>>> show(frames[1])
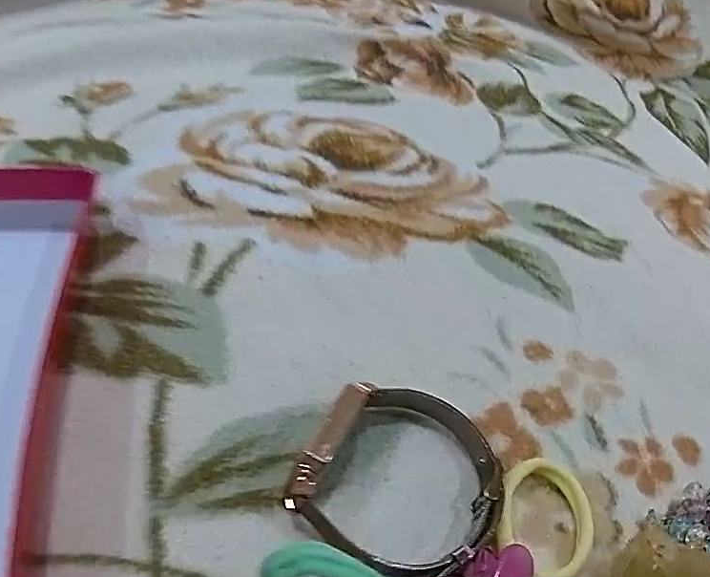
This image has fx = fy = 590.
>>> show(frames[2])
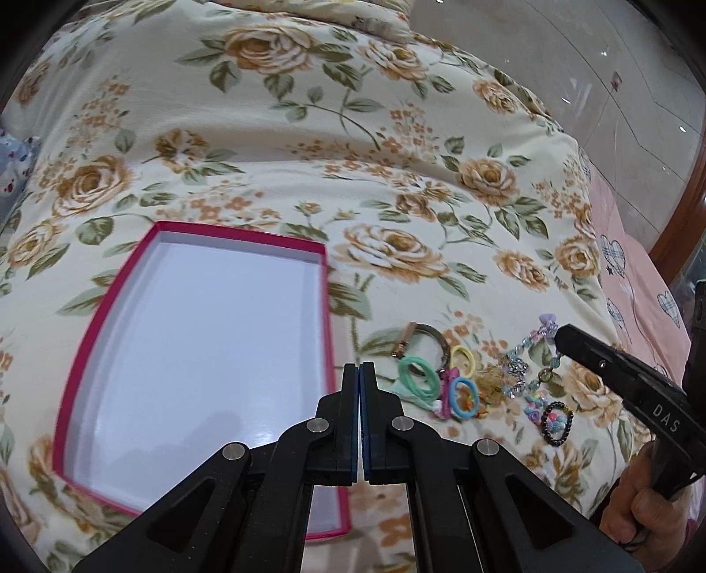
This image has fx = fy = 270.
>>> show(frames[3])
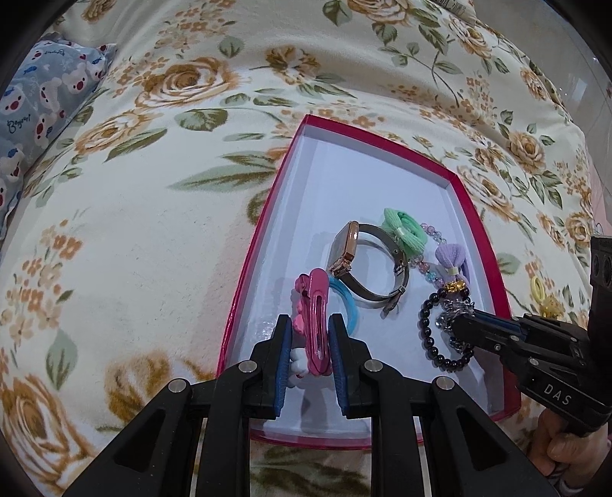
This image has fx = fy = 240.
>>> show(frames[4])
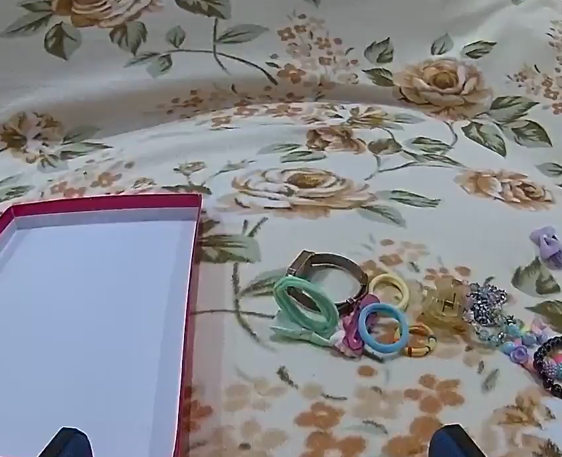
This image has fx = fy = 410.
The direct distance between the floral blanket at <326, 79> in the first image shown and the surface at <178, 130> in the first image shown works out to 11.3 cm.
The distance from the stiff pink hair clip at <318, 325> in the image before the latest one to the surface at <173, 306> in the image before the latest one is 8.6 cm.
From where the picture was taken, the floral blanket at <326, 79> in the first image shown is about 34.6 cm away.
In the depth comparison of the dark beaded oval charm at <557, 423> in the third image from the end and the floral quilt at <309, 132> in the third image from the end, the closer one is the dark beaded oval charm.
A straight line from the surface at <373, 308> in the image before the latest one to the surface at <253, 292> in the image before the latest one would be 7.7 cm long.
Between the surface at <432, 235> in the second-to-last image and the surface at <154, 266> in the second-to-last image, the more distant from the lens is the surface at <432, 235> in the second-to-last image.
